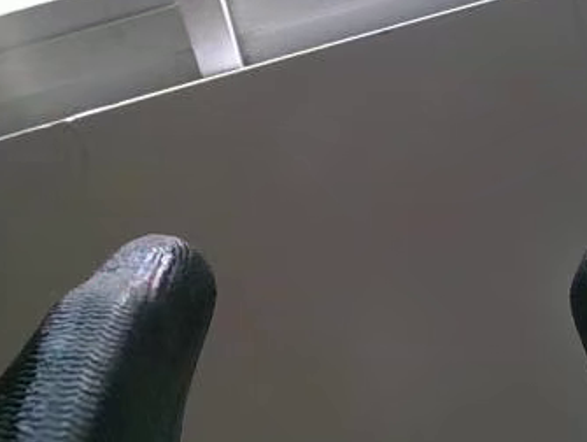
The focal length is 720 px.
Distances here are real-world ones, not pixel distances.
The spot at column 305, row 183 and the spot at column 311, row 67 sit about 0.04 metres from each other.
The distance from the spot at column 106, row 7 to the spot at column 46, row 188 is 0.11 metres.
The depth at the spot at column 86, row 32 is 0.34 metres.
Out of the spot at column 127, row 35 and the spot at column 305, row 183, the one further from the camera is the spot at column 127, row 35.
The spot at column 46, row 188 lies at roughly 0.28 metres from the camera.
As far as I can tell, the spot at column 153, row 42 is 0.35 metres from the camera.
